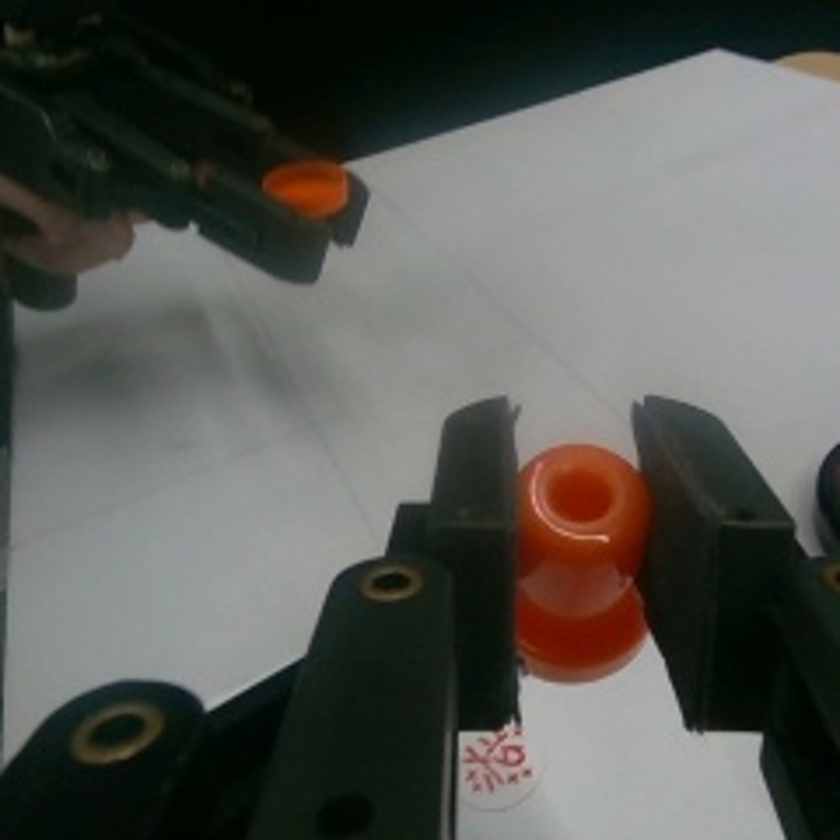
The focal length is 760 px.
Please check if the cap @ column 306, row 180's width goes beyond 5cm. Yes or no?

No.

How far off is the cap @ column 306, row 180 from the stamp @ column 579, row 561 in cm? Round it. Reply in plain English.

That's roughly 20cm.

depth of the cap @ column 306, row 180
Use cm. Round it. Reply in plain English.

24cm or so.

